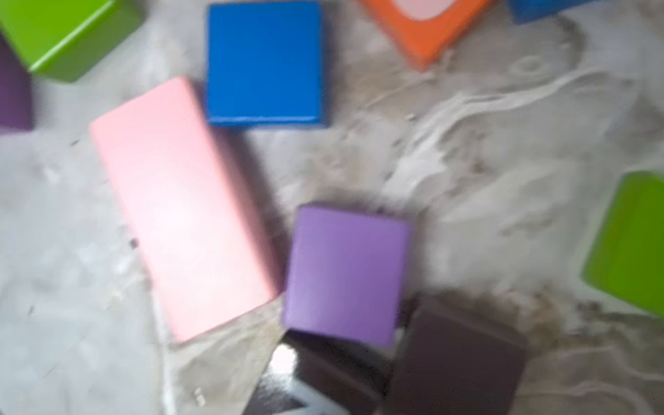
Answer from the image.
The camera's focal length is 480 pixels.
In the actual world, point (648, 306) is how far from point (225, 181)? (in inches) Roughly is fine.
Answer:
Around 4 inches.
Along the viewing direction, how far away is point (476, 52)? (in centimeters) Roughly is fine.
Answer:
Approximately 13 centimeters.
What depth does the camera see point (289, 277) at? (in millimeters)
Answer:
Maybe 122 millimeters.
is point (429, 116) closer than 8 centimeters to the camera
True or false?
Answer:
false
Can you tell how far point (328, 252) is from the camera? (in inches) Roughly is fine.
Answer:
It's about 5 inches away.
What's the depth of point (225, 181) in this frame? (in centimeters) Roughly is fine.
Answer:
Maybe 12 centimeters.
